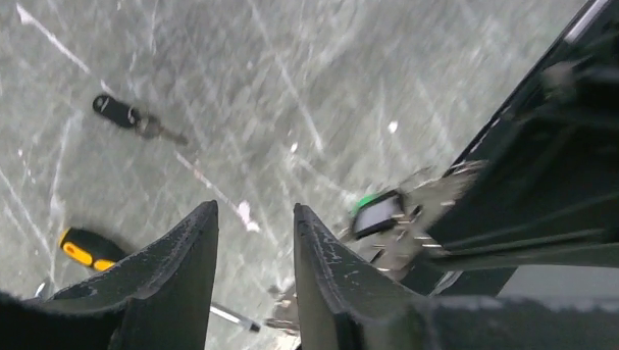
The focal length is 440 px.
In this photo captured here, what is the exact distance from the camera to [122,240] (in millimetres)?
407

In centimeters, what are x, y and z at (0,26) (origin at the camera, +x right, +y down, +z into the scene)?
(-30.3, -14.6, 40.0)

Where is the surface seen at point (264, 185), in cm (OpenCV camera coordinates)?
(-4.5, 1.0, 43.6)

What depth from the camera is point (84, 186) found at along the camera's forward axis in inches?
15.88

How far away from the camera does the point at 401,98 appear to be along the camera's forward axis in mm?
470

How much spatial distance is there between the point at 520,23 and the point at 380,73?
17.6 centimetres

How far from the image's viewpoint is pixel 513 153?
0.21 metres

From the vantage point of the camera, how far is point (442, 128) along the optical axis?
1.560 ft

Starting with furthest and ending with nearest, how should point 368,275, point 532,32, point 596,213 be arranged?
1. point 532,32
2. point 596,213
3. point 368,275

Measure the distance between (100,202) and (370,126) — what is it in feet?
0.91

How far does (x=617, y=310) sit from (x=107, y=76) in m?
0.45

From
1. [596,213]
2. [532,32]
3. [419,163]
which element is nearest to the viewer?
[596,213]

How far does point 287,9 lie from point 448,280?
0.32 meters

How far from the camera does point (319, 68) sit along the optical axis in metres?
0.46

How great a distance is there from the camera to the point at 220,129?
17.00 inches

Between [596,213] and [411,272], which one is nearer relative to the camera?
[596,213]

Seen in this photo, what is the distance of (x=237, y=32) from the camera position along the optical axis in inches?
17.43

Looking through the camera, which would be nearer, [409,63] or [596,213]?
[596,213]

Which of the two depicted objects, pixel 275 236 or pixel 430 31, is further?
pixel 430 31

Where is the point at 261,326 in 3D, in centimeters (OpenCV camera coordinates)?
(-4.7, 14.4, 42.5)

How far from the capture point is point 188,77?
430 mm

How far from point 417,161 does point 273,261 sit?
18.0cm

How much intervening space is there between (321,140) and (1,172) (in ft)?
1.02
